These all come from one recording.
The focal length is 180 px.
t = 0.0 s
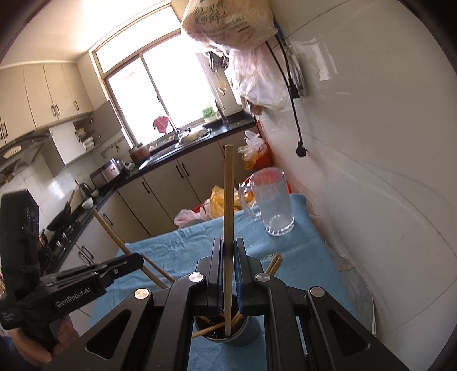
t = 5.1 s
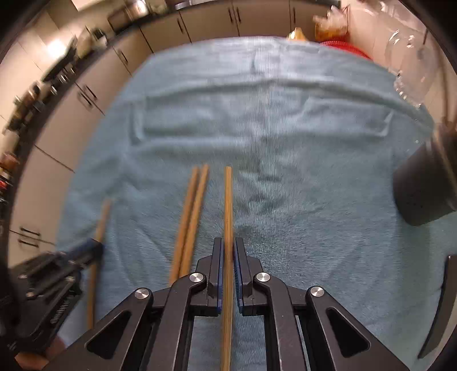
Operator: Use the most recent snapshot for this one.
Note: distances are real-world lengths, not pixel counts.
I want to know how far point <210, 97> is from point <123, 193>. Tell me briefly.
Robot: The distance separating point <210, 97> and point <123, 193> is roughly 0.163 m.
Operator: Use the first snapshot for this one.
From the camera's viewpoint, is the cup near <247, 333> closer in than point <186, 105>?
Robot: yes
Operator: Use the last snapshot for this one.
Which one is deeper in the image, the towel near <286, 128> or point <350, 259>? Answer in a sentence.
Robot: Between point <350, 259> and the towel near <286, 128>, the object deeper in the scene is the towel near <286, 128>.
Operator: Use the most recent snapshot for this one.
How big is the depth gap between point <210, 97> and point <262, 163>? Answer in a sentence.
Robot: Measured from the camera, point <210, 97> sits behind point <262, 163> by 0.047 m.
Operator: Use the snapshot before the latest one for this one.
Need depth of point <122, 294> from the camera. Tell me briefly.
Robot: The depth at point <122, 294> is 0.411 m.
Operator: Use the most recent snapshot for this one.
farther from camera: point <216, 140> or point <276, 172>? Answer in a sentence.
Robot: Of point <216, 140> and point <276, 172>, the more remote from the camera is point <216, 140>.
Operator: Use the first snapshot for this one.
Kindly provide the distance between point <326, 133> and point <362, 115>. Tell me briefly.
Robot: Point <326, 133> and point <362, 115> are 0.163 m apart.
